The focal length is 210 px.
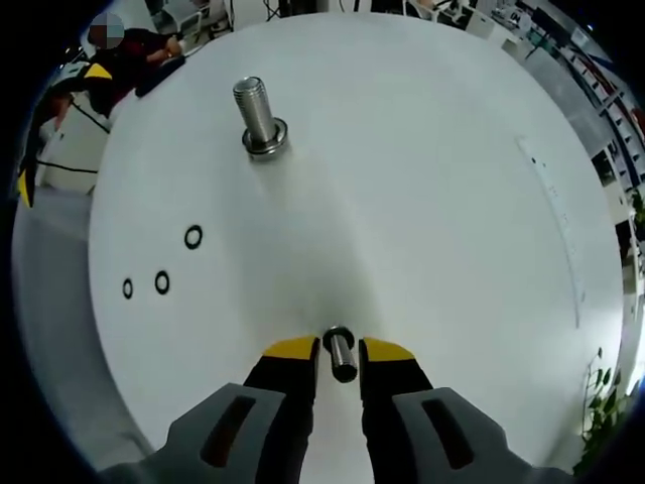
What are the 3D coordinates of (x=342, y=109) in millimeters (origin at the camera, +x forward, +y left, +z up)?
(168, -11, 127)

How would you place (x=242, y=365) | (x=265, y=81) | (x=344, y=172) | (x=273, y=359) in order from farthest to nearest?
(x=265, y=81), (x=344, y=172), (x=242, y=365), (x=273, y=359)

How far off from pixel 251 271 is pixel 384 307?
0.092 meters

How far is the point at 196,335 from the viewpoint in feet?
0.412

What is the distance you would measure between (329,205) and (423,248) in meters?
0.074

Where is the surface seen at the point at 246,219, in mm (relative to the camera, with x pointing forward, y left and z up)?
(144, 60, 20)

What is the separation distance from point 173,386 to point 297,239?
166 mm

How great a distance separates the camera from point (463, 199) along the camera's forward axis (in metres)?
0.153

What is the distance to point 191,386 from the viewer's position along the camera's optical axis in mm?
116

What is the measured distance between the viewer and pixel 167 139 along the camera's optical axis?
0.162m

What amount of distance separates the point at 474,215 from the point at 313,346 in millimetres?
159

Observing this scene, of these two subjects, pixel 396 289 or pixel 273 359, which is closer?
pixel 273 359

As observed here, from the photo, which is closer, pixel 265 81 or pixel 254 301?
pixel 254 301

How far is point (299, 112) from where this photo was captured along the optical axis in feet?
0.546

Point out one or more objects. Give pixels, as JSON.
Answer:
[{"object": "small bolt", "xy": [340, 355]}]

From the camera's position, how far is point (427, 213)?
0.488ft

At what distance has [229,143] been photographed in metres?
0.158

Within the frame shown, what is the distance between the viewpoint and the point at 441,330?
13.1 centimetres
